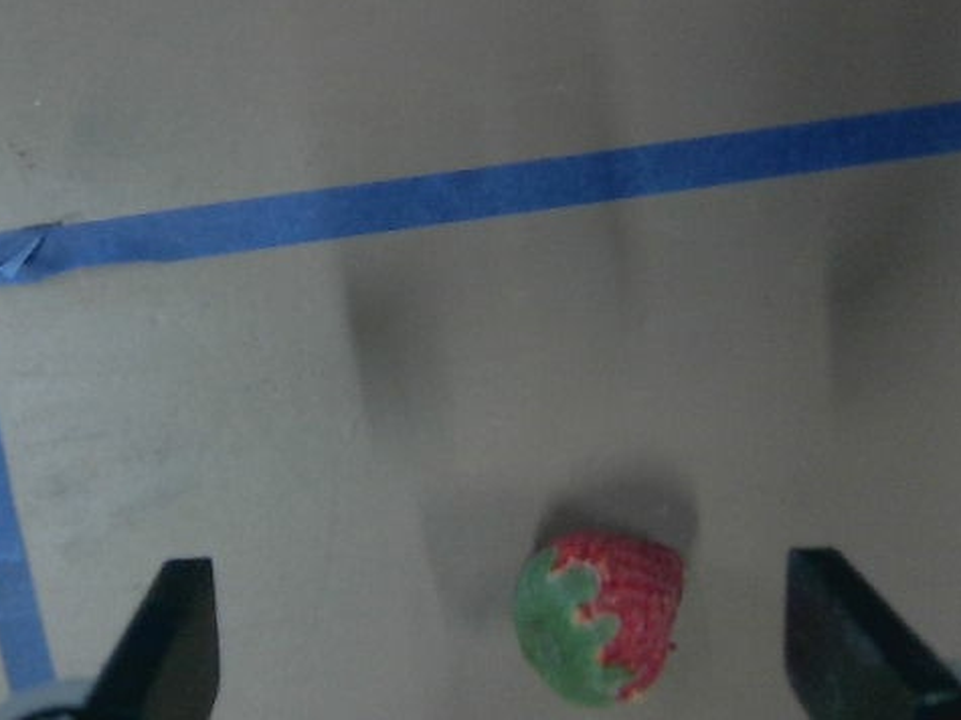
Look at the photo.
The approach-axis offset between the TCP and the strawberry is 13mm.
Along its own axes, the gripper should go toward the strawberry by 20mm to the right and 11mm down.
